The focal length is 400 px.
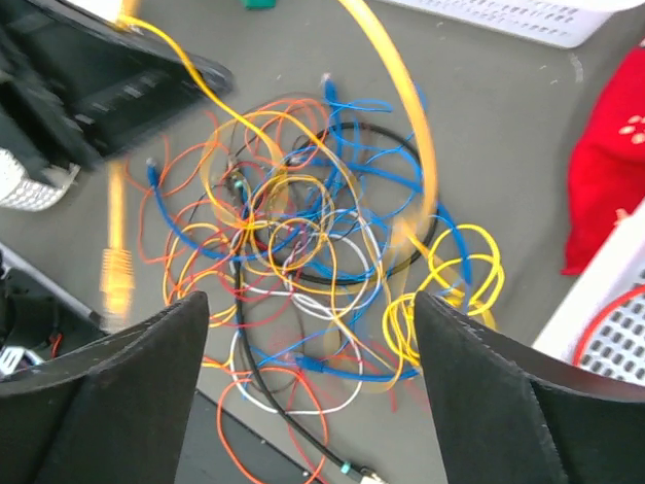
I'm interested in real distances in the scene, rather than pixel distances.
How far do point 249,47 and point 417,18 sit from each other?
222 mm

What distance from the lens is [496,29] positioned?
452 mm

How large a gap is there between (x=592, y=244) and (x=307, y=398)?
0.306 metres

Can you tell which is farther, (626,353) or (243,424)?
(243,424)

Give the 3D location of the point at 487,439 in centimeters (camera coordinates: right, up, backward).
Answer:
(3.5, -4.2, -8.6)

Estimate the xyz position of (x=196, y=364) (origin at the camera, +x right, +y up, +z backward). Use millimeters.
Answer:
(-41, -40, -132)

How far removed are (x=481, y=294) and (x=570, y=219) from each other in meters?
0.112

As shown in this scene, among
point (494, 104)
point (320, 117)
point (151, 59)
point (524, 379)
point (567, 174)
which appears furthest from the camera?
point (320, 117)

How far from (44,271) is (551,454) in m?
0.634

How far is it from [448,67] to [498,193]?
0.163m

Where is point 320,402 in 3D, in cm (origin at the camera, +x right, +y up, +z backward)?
(-0.2, -16.3, -40.8)

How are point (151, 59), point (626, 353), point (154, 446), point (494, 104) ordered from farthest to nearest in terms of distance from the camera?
1. point (494, 104)
2. point (626, 353)
3. point (151, 59)
4. point (154, 446)

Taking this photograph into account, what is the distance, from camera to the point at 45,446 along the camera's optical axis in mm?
59

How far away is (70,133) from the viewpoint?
0.179 metres

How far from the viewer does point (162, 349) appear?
0.102 meters

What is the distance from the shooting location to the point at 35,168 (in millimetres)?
172

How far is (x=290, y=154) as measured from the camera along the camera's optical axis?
484 millimetres

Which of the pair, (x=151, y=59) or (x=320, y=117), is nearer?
(x=151, y=59)

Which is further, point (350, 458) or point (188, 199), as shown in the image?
point (188, 199)

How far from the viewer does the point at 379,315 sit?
1.359ft

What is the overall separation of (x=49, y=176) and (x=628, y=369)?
0.441 meters

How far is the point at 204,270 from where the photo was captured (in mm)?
480

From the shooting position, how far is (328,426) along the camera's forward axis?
0.400m
